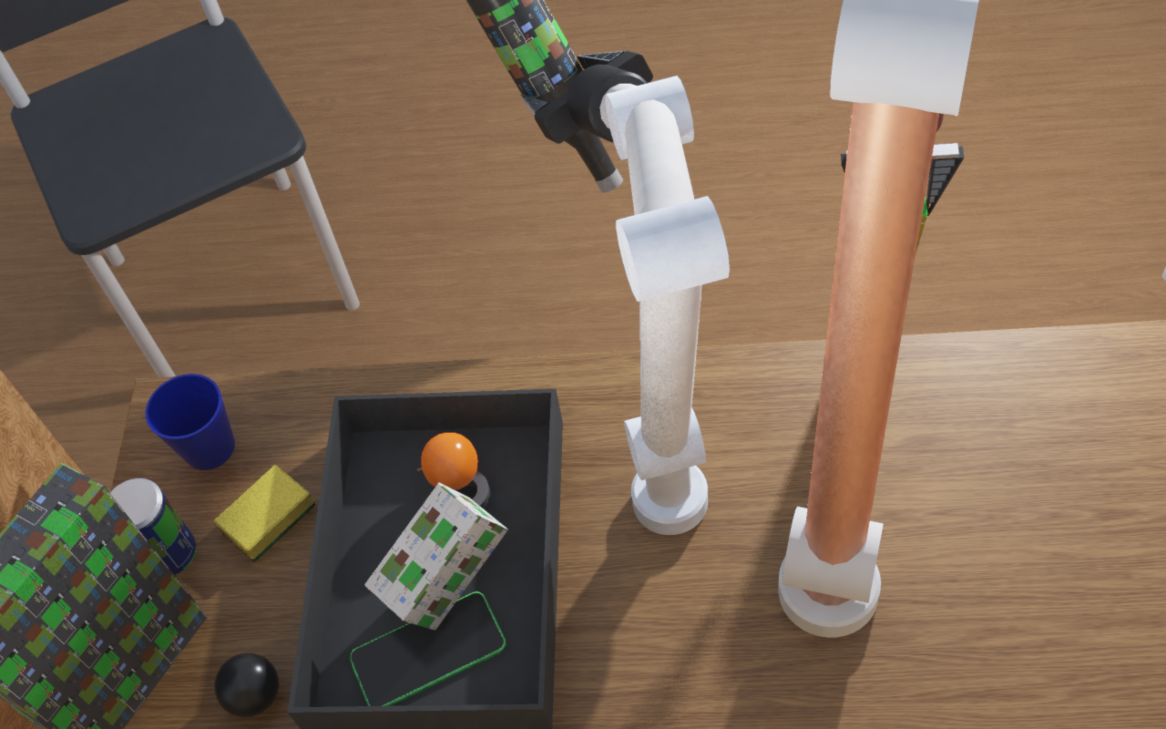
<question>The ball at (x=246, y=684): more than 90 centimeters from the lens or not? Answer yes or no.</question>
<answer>Yes.</answer>
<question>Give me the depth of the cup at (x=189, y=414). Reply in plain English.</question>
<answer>Estimated at 164 centimeters.</answer>
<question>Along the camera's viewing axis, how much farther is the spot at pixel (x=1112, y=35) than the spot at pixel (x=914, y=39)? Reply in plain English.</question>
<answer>The spot at pixel (x=1112, y=35) sits 203 centimeters further back.</answer>
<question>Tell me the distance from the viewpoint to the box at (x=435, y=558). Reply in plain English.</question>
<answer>It's about 142 centimeters away.</answer>
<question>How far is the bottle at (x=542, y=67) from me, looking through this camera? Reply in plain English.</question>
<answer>Estimated at 154 centimeters.</answer>
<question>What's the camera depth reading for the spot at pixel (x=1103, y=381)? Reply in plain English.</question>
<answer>About 158 centimeters from the camera.</answer>
